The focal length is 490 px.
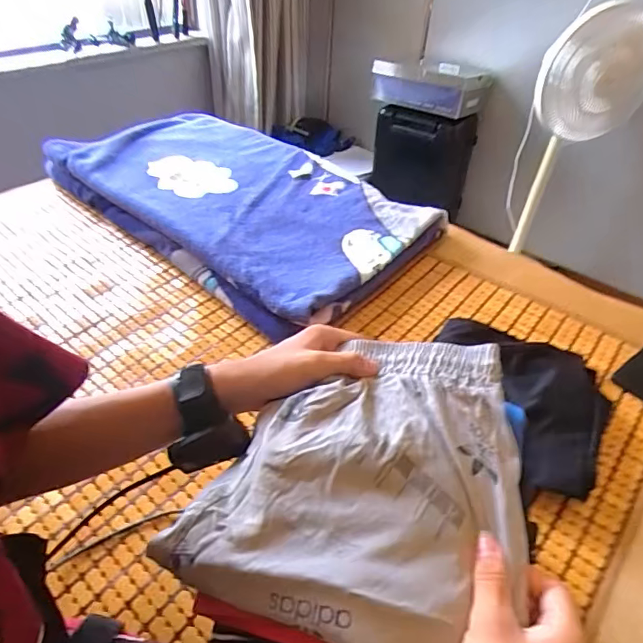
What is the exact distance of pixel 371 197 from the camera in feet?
3.597

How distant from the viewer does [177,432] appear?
0.464 meters

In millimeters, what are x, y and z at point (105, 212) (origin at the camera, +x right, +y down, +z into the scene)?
(-491, -248, 1104)

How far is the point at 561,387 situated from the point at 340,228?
1.731 ft

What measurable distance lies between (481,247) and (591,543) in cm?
66.0

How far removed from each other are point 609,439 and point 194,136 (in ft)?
3.979

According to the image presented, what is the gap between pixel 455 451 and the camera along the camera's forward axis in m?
0.385

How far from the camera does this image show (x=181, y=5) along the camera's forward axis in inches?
83.42

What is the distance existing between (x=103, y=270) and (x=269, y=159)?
0.492 metres

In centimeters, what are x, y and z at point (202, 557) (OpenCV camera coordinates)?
(-7.9, 15.6, 32.1)

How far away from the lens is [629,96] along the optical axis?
1.385 metres

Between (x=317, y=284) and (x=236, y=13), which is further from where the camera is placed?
(x=236, y=13)

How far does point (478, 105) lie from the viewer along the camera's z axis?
1.854 m

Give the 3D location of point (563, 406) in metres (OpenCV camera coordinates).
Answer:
(0.351, 0.124, 0.709)

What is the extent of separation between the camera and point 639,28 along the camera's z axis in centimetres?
127.0

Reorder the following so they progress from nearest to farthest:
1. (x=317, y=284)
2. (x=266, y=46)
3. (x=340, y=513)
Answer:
1. (x=340, y=513)
2. (x=317, y=284)
3. (x=266, y=46)

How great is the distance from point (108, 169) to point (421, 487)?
3.596ft

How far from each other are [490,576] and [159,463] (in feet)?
1.624

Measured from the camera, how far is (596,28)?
51.12 inches

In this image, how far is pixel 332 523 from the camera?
0.340m

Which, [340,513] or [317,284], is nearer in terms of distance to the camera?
[340,513]

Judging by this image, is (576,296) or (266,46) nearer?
(576,296)

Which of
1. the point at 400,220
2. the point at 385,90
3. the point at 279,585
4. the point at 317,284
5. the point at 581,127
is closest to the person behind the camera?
the point at 279,585
